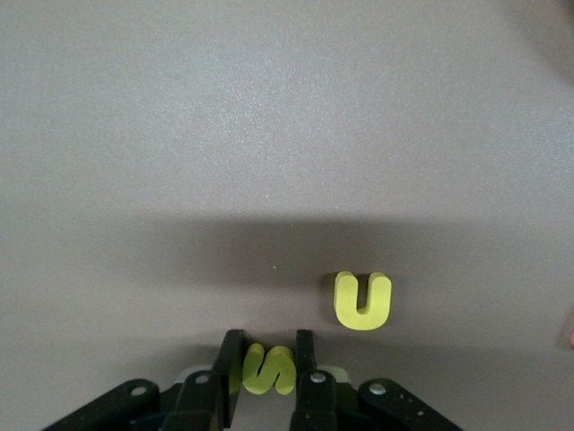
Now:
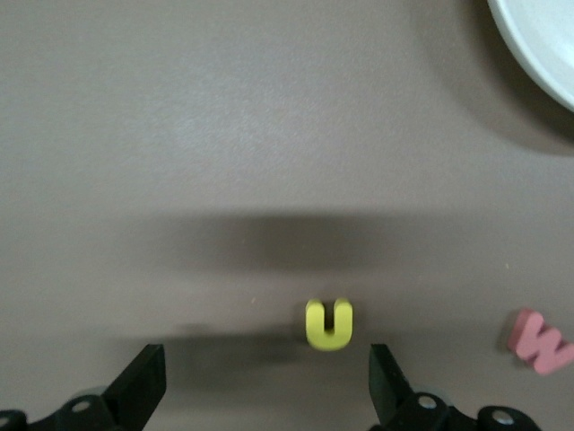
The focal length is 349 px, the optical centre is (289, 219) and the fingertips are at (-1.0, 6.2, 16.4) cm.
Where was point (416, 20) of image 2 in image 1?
out of view
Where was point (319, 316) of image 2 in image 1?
[351, 290]
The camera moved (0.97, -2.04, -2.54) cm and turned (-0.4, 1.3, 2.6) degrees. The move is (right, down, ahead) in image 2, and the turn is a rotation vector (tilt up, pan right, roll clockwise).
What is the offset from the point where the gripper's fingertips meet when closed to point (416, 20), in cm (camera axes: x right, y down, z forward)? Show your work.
In image 1: out of view, so can't triangulate
Estimated depth ≈ 16.8 cm
Right of the camera = (x − centre x) × depth ÷ focal length = (416 − 289) × 16.8 ÷ 349 = 6.1 cm
Down from the camera = (y − centre y) × depth ÷ focal length = (20 − 219) × 16.8 ÷ 349 = -9.6 cm
Offset = (right, down, depth) − fingertips = (6.1, -9.6, 16.8) − (-1.0, 6.2, 16.4) = (7.1, -15.8, 0.4) cm
If I closed now, would that point be between the fingertips? no
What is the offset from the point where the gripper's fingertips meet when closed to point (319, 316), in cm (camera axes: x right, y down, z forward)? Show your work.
In image 1: (351, 290)
Lens distortion: small
Without the rotation = (351, 290) rotated by (0.4, -1.3, -2.6) degrees = (346, 285)
Shift in y = 285 − 316 = -31 px
Pixels from centre = 285 − 219 = 66 px
Depth = (focal length × move down − pixels from centre × move ahead) ÷ shift = (349 × (-2.04) − 66 × (-2.54)) ÷ (-31) = (-711.96 − (-167.64)) ÷ (-31) = -544.32 ÷ (-31) = 17.6 cm
Right of the camera = (x − centre x) × depth ÷ focal length = (319 − 289) × 17.6 ÷ 349 = 1.5 cm
Down from the camera = (y − centre y) × depth ÷ focal length = (316 − 219) × 17.6 ÷ 349 = 4.9 cm
Offset = (right, down, depth) − fingertips = (1.5, 4.9, 17.6) − (-1.0, 6.2, 16.4) = (2.5, -1.3, 1.2) cm
If I closed now, would that point be between the fingertips? maybe
